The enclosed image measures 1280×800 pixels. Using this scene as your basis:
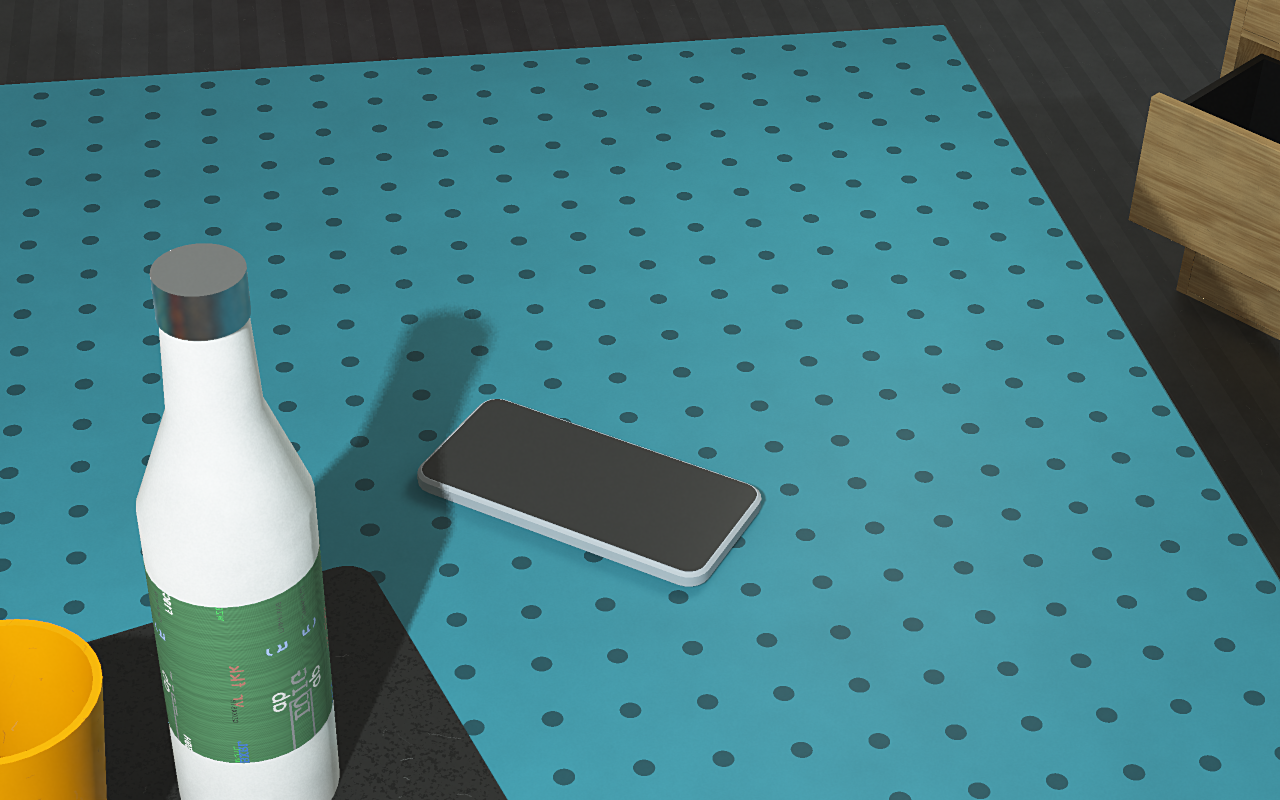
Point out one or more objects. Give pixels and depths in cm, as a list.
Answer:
- bottle (232, 554): 71.8 cm

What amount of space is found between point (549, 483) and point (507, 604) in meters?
0.071

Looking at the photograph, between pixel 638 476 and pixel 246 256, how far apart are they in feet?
0.882

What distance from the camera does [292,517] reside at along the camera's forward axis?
728mm

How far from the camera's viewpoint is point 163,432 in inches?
28.14

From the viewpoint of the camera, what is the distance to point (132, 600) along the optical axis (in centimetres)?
90.2

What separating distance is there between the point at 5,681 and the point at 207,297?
0.563 feet

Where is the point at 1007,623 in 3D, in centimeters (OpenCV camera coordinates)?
(15.2, 9.2, 90.3)

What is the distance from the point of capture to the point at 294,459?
73.4 cm

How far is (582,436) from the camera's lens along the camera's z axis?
0.983 meters

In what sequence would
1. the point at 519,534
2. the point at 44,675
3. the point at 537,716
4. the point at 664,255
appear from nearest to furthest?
the point at 44,675 < the point at 537,716 < the point at 519,534 < the point at 664,255

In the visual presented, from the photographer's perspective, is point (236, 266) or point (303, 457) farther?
point (303, 457)

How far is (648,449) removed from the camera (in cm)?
97.7

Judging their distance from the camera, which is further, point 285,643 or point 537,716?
point 537,716

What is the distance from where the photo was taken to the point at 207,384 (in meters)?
0.694

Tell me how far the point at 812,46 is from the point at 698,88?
0.286 feet

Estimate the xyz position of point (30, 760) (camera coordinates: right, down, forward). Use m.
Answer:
(-0.193, 0.114, 0.693)

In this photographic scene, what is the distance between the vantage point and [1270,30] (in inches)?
82.41
